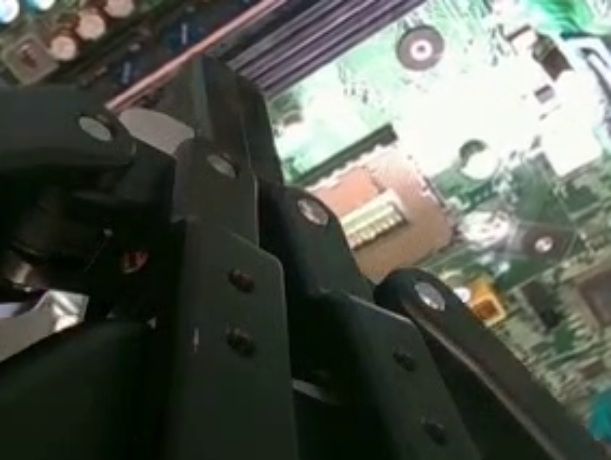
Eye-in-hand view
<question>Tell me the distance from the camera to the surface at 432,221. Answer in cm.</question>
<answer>24.7 cm.</answer>
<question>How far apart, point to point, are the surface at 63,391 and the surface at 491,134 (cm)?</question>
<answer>17.9 cm.</answer>
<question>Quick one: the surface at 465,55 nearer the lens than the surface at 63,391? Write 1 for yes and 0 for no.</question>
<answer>0</answer>
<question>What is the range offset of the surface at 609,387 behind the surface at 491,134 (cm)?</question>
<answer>6.2 cm.</answer>
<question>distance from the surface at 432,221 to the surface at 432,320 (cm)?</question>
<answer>13.4 cm.</answer>
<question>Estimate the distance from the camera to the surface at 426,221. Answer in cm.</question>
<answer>24.7 cm.</answer>
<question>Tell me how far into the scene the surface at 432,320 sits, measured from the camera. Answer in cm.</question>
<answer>11.5 cm.</answer>
